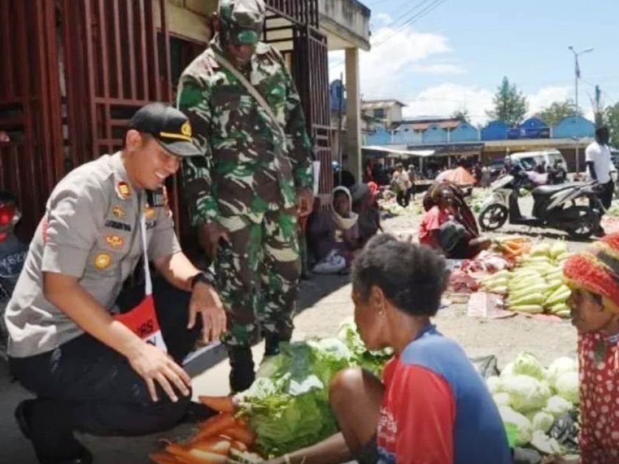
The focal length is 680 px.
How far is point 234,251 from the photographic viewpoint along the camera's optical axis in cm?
362

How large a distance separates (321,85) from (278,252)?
5.08 m

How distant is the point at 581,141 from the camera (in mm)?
45181

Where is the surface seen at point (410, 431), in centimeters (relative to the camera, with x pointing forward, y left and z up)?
(171, -25, -50)

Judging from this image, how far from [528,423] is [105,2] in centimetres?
375

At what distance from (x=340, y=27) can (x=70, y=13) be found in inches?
261

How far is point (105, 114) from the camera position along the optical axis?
178 inches

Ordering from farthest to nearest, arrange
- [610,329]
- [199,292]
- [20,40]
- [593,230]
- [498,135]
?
[498,135]
[593,230]
[20,40]
[199,292]
[610,329]

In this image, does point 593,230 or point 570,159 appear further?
point 570,159

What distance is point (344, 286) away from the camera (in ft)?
24.2

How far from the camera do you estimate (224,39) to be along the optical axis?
11.9 feet

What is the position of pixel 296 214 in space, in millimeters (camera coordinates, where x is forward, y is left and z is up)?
(3849, 72, 99)

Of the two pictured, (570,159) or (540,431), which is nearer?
(540,431)

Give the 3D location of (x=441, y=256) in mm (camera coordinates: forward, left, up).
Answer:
(2154, -420, -78)

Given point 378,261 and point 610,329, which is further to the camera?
point 610,329

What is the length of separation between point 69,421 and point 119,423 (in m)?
0.21

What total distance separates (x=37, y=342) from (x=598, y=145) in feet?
33.9

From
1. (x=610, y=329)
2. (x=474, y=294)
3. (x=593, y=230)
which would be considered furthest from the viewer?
(x=593, y=230)

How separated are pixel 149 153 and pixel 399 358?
1.32m

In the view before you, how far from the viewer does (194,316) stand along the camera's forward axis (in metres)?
2.88

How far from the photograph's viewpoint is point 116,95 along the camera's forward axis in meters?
4.69

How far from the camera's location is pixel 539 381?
3.44 m

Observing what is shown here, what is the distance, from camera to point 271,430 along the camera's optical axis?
9.37 ft
